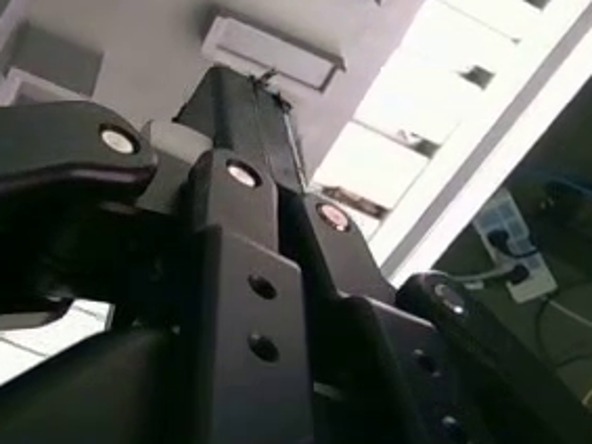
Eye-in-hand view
**Question:** Tell me the distance from the camera to the spot at 134,38. Use mm. A rough figure will do.
**Answer:** About 331 millimeters

**Question:** how far away is the spot at 82,59 from the camera in this shot
Use mm. A rough figure will do.
**Answer:** About 324 millimeters

**Question:** Looking at this photo, what's the depth of the spot at 448,231 (mm)? A rough figure will do.
**Answer:** About 410 millimeters

